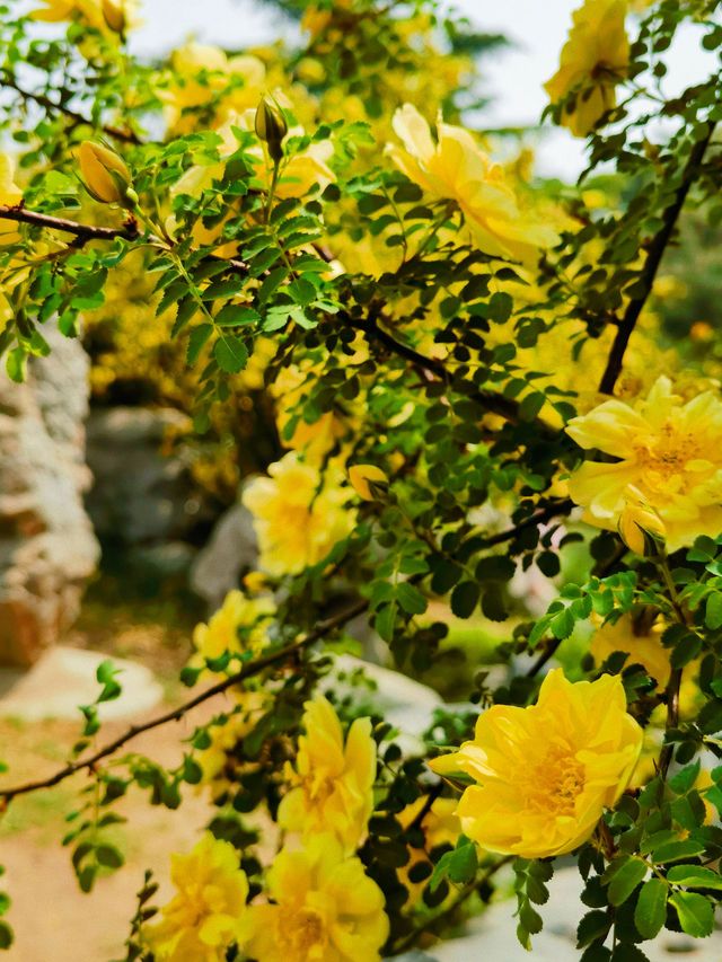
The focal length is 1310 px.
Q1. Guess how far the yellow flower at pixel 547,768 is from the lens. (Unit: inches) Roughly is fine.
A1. 11 in.

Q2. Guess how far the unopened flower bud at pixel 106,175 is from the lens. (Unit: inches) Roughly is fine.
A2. 12 in.

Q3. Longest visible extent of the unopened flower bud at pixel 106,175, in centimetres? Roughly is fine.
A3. 2 cm.

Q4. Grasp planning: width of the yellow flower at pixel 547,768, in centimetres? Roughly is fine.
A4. 5 cm.

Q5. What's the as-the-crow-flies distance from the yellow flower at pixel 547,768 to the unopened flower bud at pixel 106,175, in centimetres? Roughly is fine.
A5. 17 cm.

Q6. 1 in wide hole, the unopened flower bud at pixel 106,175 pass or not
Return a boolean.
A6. True

